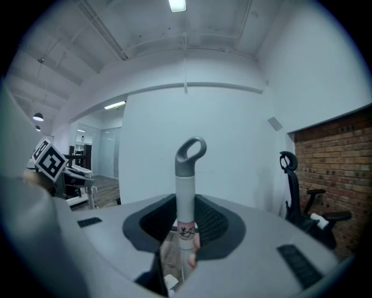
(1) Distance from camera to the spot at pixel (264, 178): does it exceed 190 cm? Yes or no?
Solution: No
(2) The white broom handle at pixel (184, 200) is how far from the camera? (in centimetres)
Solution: Looks like 9.8 cm.
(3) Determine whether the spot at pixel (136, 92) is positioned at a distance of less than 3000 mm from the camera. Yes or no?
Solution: Yes
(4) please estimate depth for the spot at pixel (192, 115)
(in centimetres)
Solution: Roughly 109.3 cm.
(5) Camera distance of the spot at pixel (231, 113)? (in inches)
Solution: About 41.3 in.
